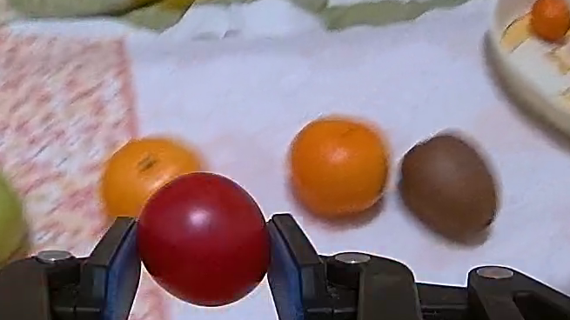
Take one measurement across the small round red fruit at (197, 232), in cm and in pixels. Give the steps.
Actual size ≈ 3.0 cm
Endpoints: (158, 189), (251, 291)
Size in pixels = sqrt((251 - 158)^2 + (291 - 189)^2) = 138 px
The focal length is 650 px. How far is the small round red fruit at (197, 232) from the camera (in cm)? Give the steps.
Distance from the camera = focal length * actual size / size in pixels = 650 * 3.0 / 138 = 14.1 cm
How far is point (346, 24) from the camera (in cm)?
81.8
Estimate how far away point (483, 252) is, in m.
0.336
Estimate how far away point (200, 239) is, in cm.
13.5
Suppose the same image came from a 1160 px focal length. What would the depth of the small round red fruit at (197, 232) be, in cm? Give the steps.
Distance from the camera = focal length * actual size / size in pixels = 1160 * 3.0 / 138 = 25.2 cm
